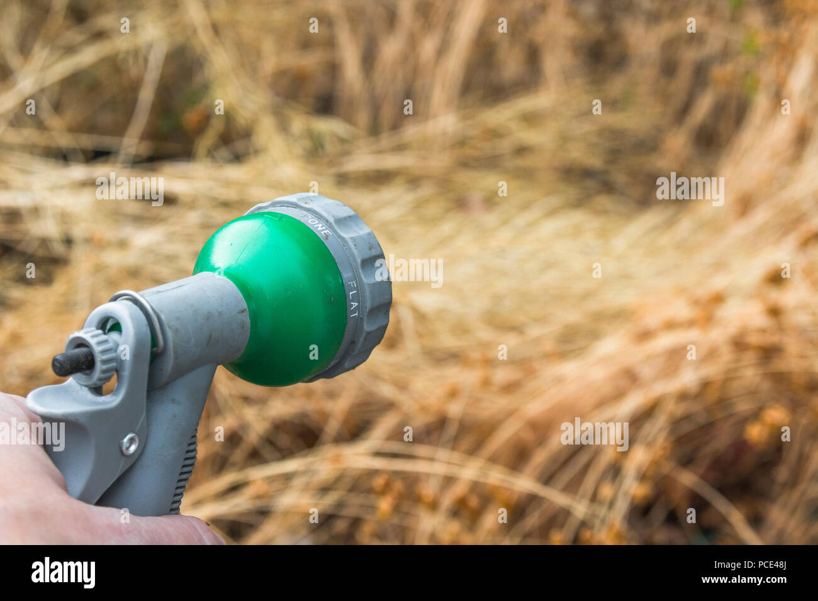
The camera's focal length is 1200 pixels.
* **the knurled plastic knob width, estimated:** 0.7 in.
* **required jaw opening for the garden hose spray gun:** 1.9 in.
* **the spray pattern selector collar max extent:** 2.4 in.
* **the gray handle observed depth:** 16.2 in.
